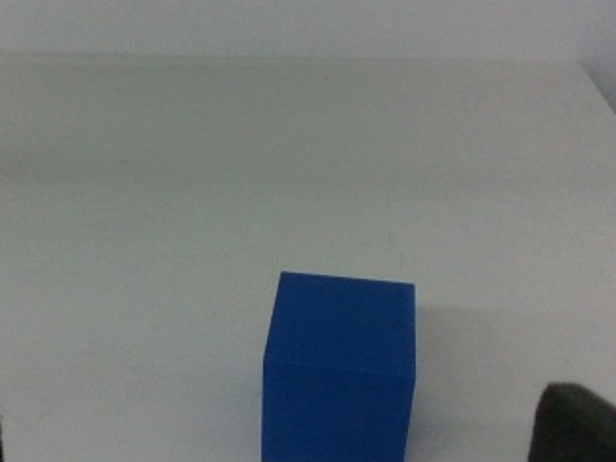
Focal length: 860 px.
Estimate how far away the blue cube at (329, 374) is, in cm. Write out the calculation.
Physical span ≈ 4.8 cm
Edge pixels: (264, 368), (414, 382)
Span in the image = √((414 − 264)² + (382 − 368)²) = 151 px
Distance from the camera = focal length × physical span ÷ span in the image = 860 × 4.8 ÷ 151 = 27.3 cm
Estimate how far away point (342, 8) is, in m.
0.612
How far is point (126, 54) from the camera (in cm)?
64.1
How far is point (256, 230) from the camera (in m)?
0.443
